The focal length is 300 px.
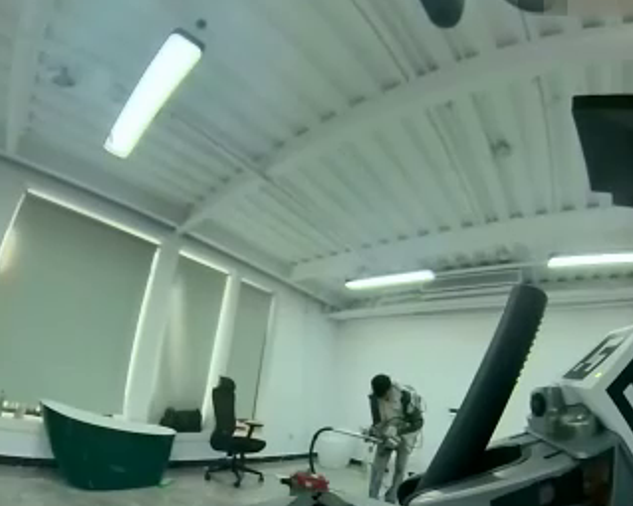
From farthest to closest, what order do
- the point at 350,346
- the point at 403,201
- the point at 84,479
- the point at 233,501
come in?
the point at 350,346 > the point at 403,201 > the point at 233,501 > the point at 84,479

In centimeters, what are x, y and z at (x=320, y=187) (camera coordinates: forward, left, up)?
(330.2, -4.3, 70.4)

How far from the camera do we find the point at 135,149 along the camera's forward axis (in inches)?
113.09

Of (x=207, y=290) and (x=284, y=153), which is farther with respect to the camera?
(x=207, y=290)

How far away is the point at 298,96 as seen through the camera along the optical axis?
91.28 inches

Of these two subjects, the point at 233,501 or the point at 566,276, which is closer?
the point at 233,501

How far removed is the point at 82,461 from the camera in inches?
71.66

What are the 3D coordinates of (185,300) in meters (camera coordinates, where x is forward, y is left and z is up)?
(3.965, 1.838, -0.603)

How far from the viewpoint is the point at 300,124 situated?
2.574 metres

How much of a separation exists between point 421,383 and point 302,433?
7.666ft

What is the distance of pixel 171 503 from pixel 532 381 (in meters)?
4.947

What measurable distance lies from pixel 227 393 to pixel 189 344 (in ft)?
2.968

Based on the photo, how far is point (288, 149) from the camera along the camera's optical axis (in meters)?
2.724

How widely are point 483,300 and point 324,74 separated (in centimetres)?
366.9

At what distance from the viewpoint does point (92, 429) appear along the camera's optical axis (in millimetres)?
1940

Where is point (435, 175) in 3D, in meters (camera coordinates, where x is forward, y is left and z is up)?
(2.874, -1.125, 0.774)

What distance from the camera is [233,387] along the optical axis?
11.825ft

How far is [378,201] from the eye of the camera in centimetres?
338.2

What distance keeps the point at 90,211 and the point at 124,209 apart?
44.0 centimetres

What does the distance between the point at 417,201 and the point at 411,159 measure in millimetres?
634

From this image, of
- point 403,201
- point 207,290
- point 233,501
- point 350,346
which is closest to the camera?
point 233,501

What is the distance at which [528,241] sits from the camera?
3.328 metres

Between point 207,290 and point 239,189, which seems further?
point 207,290
